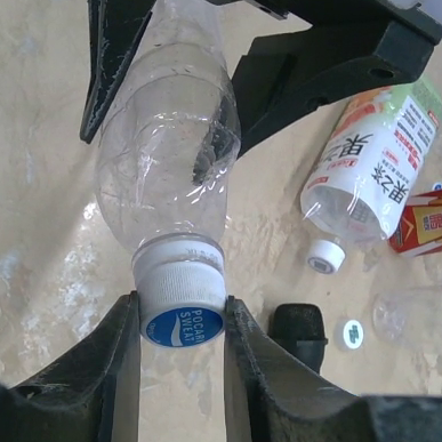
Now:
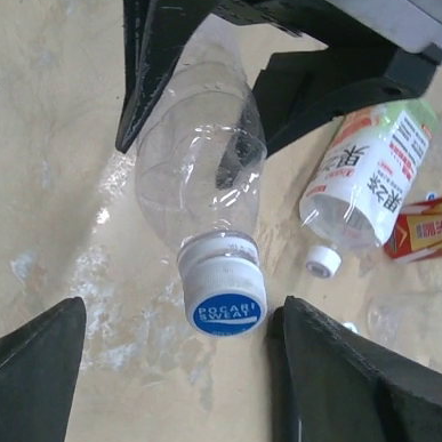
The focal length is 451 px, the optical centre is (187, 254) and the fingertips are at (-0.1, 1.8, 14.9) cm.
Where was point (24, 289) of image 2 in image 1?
[9, 290]
